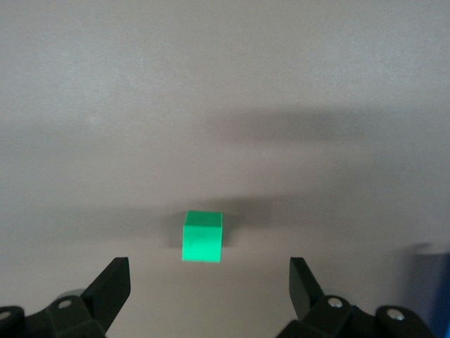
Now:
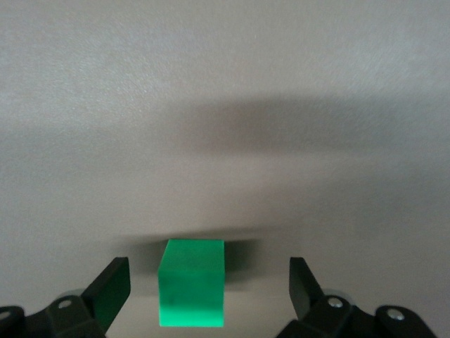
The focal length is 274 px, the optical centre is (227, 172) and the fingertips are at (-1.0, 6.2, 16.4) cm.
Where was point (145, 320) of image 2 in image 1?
[169, 258]
